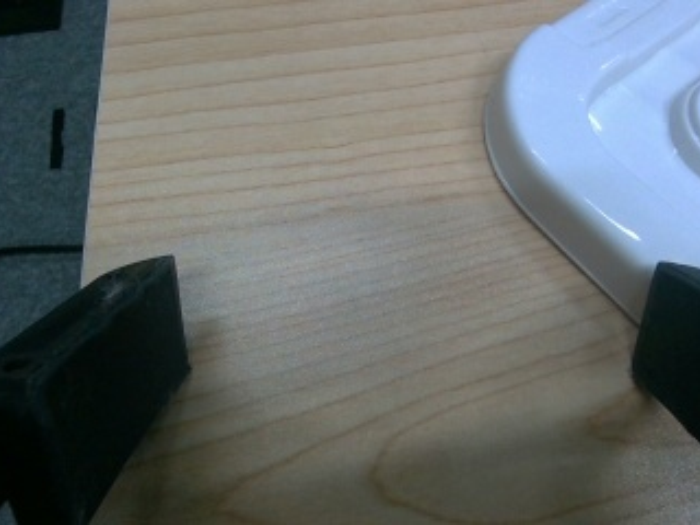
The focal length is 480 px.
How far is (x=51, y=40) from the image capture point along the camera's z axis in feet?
3.37

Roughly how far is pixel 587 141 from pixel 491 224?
28 mm

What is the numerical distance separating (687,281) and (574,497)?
0.05 meters

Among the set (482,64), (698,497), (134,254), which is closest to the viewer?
(698,497)

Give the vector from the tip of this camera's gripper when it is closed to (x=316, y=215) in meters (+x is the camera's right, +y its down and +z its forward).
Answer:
(-0.021, -0.019, 0.001)

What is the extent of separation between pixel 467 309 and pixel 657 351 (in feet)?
0.12

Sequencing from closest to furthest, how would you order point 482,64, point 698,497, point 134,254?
point 698,497
point 134,254
point 482,64

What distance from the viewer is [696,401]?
68mm

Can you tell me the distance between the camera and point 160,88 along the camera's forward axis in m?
0.13

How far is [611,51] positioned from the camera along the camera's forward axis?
4.63 inches

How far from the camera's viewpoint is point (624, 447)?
0.298 ft

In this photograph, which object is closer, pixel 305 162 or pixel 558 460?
pixel 558 460

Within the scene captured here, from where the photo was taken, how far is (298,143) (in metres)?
0.12

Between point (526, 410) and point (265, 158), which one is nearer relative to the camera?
point (526, 410)

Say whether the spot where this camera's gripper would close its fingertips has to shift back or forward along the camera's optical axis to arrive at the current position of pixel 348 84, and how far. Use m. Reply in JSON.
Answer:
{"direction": "forward", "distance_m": 0.019}

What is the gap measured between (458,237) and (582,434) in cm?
4.9

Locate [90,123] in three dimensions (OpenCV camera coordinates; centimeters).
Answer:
(-49.7, -26.7, 92.4)

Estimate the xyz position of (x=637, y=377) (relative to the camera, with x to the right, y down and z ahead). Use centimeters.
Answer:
(6.0, 2.4, 9.6)

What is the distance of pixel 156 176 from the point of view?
0.395 ft

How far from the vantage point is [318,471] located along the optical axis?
91mm

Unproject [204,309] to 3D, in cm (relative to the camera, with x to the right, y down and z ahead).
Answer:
(-3.2, 1.0, 10.6)

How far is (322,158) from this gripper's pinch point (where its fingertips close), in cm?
4.0

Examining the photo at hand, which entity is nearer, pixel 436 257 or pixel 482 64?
pixel 436 257

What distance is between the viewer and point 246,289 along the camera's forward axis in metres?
0.11

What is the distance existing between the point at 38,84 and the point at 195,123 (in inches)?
42.59

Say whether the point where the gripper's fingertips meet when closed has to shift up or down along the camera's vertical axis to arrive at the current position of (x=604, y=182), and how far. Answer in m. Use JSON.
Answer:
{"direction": "up", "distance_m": 0.025}
